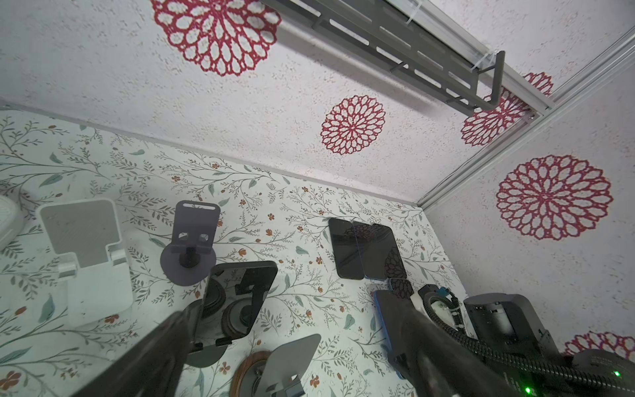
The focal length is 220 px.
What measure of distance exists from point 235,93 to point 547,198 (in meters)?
0.81

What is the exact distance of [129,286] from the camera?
1.029 ft

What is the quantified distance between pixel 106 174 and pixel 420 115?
2.310 feet

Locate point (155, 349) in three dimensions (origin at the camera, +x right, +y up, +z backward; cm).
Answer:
(-4.8, -4.7, -7.3)

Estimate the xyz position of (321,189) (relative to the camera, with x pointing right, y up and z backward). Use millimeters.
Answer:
(54, 18, -619)

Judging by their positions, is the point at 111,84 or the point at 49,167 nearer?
the point at 49,167

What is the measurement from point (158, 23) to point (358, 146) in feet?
1.61

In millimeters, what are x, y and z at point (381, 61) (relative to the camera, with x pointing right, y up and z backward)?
(131, 210, -365)

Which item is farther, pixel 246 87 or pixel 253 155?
pixel 253 155

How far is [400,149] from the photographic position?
2.154 feet

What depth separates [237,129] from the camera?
1.746 ft

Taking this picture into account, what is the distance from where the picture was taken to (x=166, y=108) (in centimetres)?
46.8

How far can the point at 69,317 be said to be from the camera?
273 millimetres

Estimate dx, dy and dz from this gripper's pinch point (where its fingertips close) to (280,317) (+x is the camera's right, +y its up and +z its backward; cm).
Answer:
(-3.7, -14.4, -28.7)

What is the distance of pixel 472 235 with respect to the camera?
713 mm

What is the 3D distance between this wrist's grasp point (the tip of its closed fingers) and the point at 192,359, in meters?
0.30

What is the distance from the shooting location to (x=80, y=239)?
0.26 metres

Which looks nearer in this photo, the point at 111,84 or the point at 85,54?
the point at 85,54

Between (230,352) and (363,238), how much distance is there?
1.232 ft

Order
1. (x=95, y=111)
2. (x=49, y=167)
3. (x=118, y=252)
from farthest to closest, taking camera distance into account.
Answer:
(x=95, y=111), (x=49, y=167), (x=118, y=252)

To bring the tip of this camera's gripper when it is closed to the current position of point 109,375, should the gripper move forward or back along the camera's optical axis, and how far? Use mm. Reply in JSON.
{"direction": "back", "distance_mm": 34}

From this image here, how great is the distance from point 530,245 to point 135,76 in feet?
3.27

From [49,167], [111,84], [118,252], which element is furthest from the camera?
[111,84]

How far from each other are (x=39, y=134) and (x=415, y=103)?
2.528 feet

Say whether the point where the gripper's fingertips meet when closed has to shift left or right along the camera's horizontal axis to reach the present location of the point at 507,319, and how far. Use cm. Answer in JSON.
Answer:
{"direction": "right", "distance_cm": 25.2}

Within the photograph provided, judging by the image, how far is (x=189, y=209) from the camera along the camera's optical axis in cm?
30.4

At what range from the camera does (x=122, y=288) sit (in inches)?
12.14
